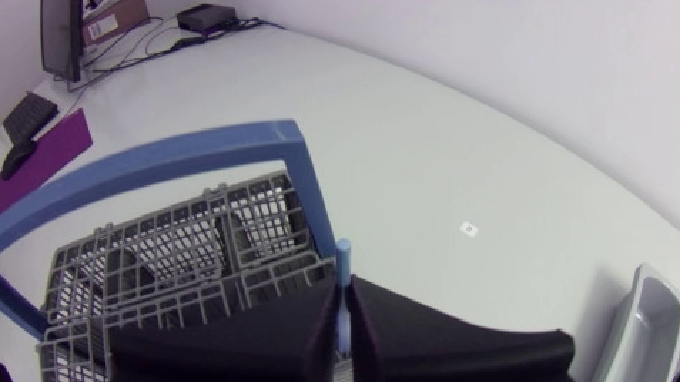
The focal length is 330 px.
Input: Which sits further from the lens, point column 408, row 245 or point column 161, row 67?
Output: point column 161, row 67
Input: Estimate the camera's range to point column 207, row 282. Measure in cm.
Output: about 17.6cm
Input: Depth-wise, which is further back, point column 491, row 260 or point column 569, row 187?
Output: point column 569, row 187
